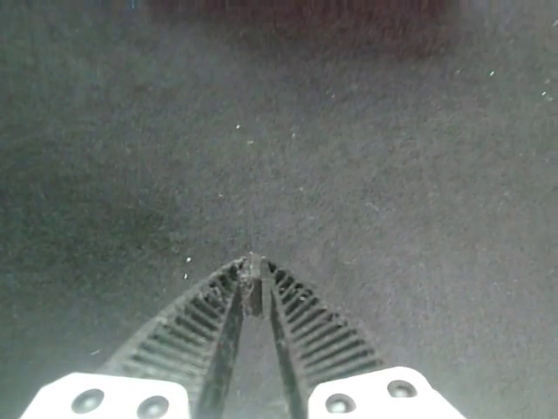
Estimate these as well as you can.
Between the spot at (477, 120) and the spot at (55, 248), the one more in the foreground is the spot at (55, 248).
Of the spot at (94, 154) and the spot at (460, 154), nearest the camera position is the spot at (94, 154).
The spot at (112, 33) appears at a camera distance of 18.1 cm.
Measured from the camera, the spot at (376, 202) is 19.6 cm away.
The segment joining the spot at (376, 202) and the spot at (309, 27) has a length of 9.4 cm.
